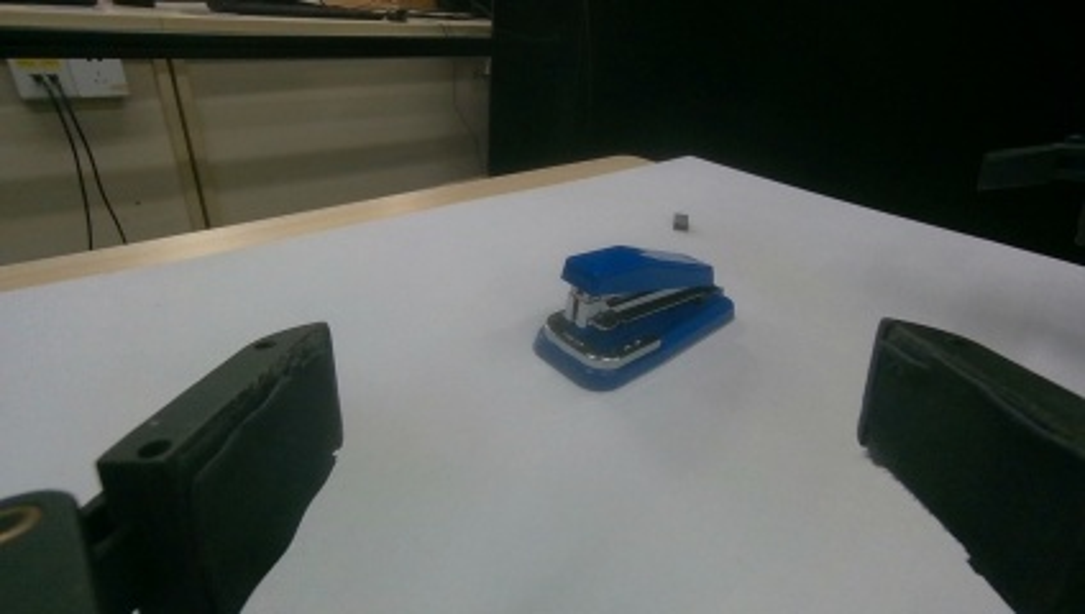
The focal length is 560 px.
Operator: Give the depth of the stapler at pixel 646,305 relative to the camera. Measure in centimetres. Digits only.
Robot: 31.0
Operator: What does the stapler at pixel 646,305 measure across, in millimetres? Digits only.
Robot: 70
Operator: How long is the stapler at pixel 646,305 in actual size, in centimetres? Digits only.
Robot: 10.7
